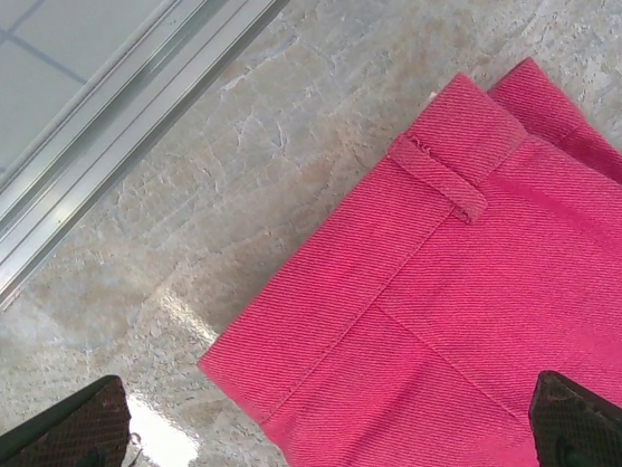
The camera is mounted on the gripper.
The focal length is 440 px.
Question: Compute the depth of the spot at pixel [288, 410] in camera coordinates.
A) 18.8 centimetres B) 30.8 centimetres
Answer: A

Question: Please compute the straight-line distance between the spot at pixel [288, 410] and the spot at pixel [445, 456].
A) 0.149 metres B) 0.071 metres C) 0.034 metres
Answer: B

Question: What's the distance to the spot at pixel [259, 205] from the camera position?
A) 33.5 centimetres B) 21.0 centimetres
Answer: B

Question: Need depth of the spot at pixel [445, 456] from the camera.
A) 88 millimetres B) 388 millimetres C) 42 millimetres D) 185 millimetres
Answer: D

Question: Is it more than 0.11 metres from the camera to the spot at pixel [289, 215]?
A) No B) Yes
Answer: B

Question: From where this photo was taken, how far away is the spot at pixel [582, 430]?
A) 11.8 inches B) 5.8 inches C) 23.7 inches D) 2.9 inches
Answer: D

